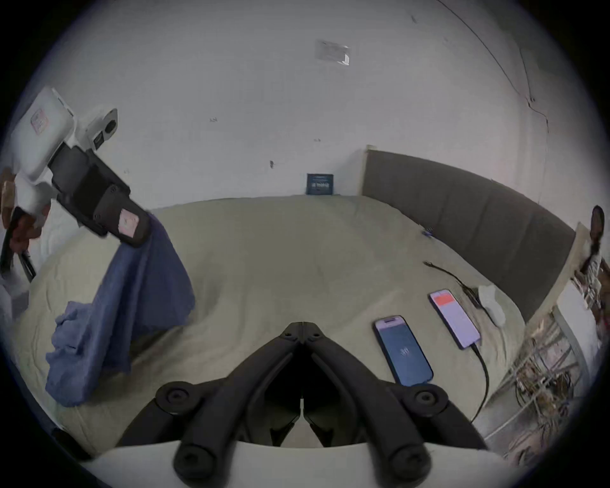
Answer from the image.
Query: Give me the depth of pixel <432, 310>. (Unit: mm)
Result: Pixel <432, 310> sits about 325 millimeters away.
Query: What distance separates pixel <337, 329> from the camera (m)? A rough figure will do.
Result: Around 0.30 meters.
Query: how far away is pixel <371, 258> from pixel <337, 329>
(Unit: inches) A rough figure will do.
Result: About 10 inches apart.
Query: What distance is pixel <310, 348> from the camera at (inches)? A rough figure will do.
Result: Close to 3 inches.
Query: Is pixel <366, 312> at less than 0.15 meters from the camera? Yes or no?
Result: no
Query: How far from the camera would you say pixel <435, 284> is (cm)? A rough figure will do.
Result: Approximately 39 centimeters.
